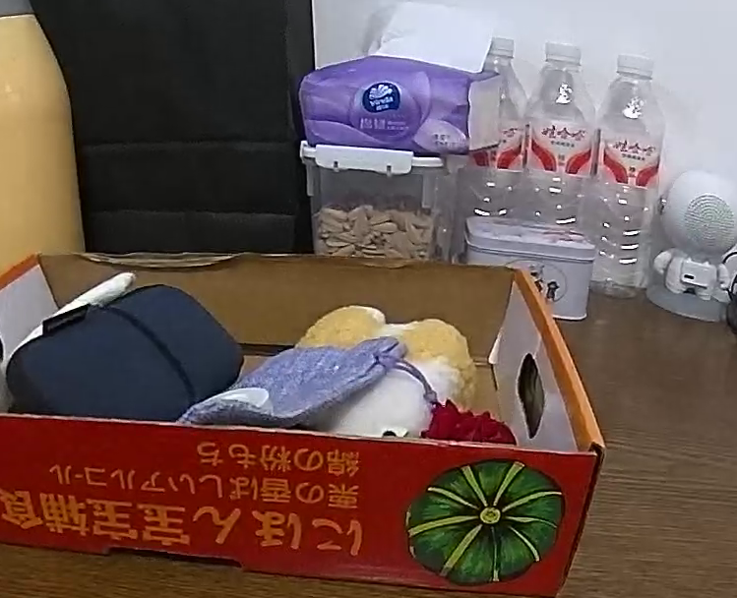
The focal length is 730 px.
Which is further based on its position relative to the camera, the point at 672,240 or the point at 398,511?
the point at 672,240

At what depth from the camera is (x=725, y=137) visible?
2.160ft

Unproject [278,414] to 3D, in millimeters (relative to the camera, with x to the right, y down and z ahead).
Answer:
(-34, 44, 278)

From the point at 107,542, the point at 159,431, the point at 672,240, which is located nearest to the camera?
the point at 159,431

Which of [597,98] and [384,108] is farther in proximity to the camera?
[597,98]

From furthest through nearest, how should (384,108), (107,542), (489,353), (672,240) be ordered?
(672,240), (384,108), (489,353), (107,542)

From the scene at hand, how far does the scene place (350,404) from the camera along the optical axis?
32.7 cm

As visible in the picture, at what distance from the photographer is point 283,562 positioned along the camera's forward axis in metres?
0.28

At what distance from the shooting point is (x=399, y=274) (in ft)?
1.54

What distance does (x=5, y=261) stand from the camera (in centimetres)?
51.6

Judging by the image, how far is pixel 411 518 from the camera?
26.3cm

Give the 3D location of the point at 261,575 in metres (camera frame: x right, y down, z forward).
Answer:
(-0.043, 0.111, 0.279)

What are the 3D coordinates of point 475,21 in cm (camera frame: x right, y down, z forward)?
(9.7, -24.4, 60.0)

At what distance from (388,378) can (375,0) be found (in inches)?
17.93

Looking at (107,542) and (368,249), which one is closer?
(107,542)

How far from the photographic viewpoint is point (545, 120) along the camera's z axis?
2.094 feet

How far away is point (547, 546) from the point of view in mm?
265

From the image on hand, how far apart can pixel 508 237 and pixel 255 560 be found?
385mm

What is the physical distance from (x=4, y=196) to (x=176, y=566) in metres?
0.35

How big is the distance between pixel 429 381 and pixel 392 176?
0.26 metres

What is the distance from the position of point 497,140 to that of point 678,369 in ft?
0.78

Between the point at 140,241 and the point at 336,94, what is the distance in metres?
0.22

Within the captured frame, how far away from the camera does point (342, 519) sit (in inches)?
10.46
